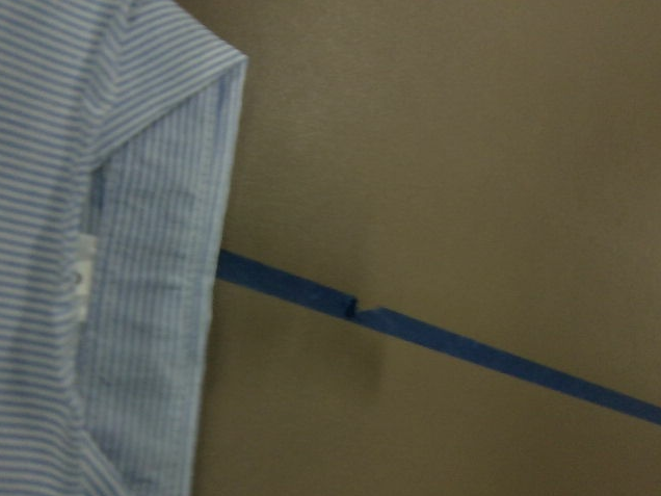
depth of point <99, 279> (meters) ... 0.142
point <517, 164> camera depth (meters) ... 0.239
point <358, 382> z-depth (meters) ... 0.189
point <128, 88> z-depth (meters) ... 0.148
